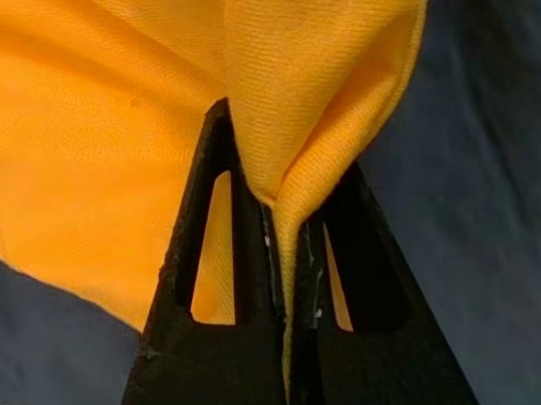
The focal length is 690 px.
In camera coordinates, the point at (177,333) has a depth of 9 centimetres.
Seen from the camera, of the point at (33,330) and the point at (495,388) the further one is the point at (33,330).
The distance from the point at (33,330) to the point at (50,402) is 3 centimetres.
